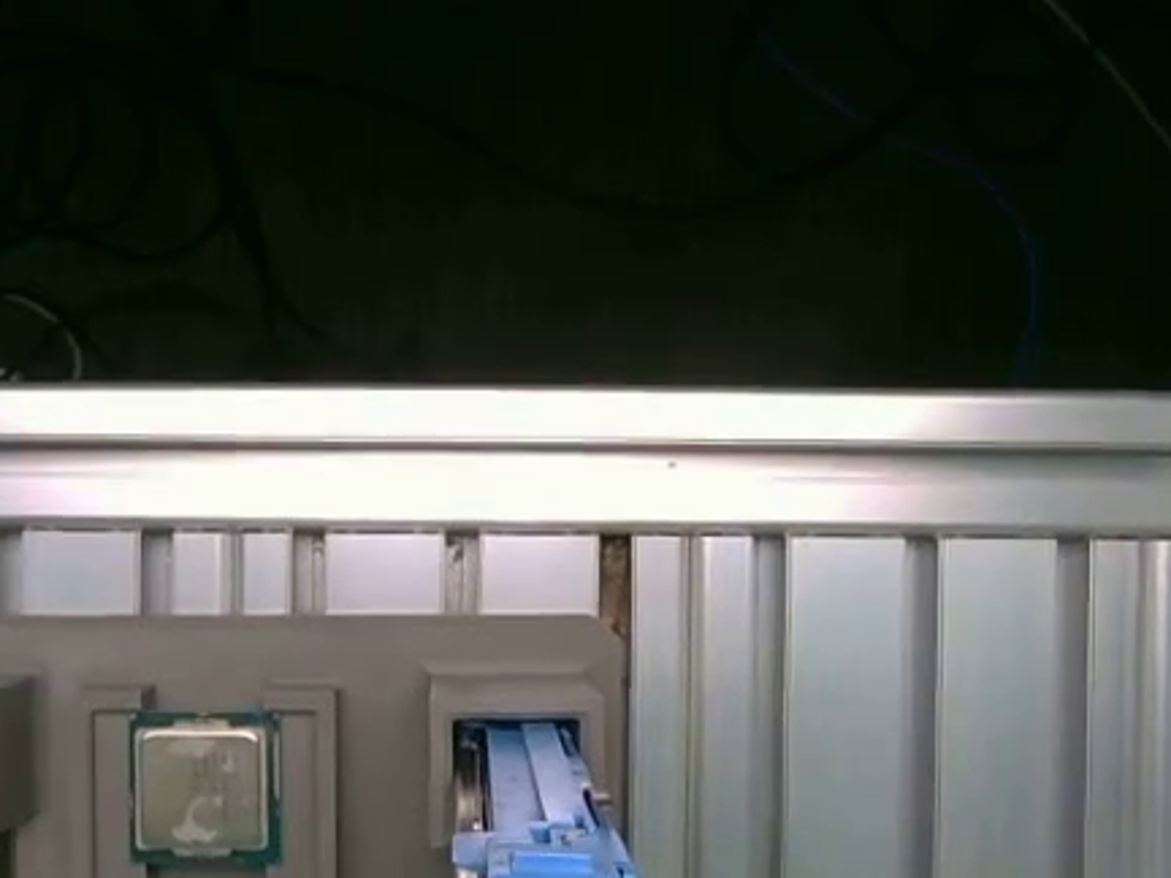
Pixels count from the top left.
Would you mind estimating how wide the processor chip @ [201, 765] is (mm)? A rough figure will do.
35mm
